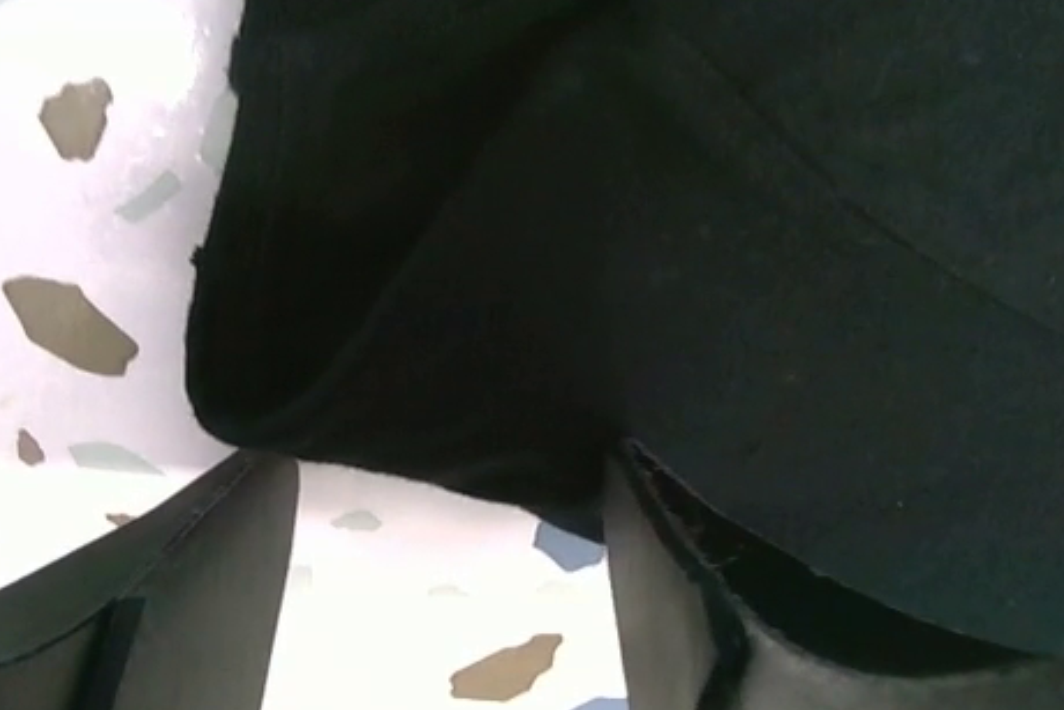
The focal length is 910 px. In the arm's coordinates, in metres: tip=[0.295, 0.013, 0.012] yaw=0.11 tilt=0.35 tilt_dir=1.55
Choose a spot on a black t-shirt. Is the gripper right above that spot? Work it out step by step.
Black t-shirt: at (736, 107)
Where the gripper would land: (446, 454)
Offset right in the picture ≈ 0.039 m
Offset up in the picture ≈ 0.060 m
Picture right, in the arm's axes = (cos(yaw), sin(yaw)) = (cos(0.11), sin(0.11)) = (0.994, 0.110)
Picture up, in the arm's axes = (-sin(yaw), cos(yaw)) = (-0.110, 0.994)
Move = offset right × picture right + offset up × picture up = 0.039 × (0.994, 0.110) + 0.060 × (-0.110, 0.994) = (0.032, 0.064) m
New position = tip + move = (0.295, 0.013) + (0.032, 0.064) = (0.327, 0.077) m
Distance to move = √(0.032² + 0.064²) = 0.072 m
Lined up (within 0.02 m)? 0.072 ≥ 0.02, so no
